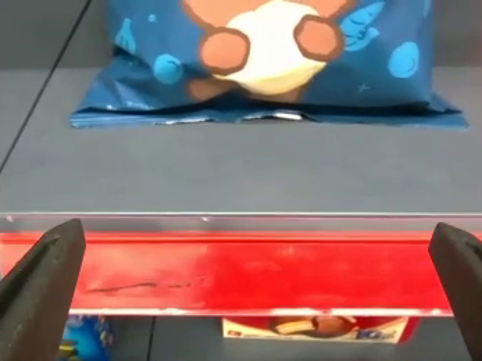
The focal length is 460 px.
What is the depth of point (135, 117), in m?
0.25
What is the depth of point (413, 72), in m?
0.23
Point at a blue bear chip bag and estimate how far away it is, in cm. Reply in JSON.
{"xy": [222, 60], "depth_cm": 22.0}
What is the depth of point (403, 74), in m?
0.23
